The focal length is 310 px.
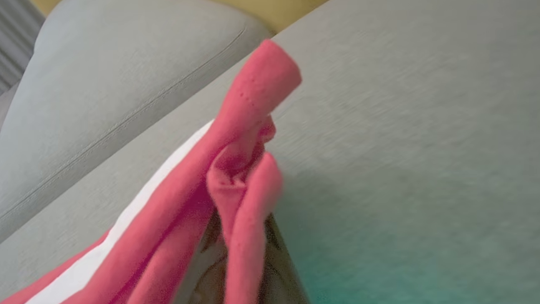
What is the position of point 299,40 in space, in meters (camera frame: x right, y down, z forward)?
(0.025, -0.098, 0.287)

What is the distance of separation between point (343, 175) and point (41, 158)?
0.448m

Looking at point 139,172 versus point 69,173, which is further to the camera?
point 69,173

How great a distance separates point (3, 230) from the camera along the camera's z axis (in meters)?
0.391

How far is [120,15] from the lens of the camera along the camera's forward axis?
738 mm

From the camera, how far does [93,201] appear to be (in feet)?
0.768

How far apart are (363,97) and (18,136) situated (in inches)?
21.80

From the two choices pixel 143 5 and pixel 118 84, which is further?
pixel 143 5

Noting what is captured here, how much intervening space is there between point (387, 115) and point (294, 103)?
0.062 meters

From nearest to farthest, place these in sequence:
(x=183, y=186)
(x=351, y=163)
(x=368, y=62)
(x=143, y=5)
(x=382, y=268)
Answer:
(x=183, y=186)
(x=382, y=268)
(x=351, y=163)
(x=368, y=62)
(x=143, y=5)

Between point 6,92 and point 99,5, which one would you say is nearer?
point 99,5

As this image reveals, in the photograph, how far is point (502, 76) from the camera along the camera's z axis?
0.166m

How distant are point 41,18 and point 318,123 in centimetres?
354.7

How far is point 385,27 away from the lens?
24.5cm

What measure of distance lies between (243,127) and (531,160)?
0.117m

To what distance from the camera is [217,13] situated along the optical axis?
1.691 feet

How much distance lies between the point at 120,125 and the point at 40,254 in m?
0.240

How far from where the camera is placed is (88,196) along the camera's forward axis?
9.55 inches

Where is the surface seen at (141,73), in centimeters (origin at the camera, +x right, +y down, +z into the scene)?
(-18.9, -11.6, 44.9)

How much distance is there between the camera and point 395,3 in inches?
10.56

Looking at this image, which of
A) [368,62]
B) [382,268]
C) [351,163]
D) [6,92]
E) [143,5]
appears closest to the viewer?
[382,268]

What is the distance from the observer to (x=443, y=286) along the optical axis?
10.8 centimetres

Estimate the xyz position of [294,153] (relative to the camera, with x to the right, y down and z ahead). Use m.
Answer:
(0.013, 0.001, 0.178)
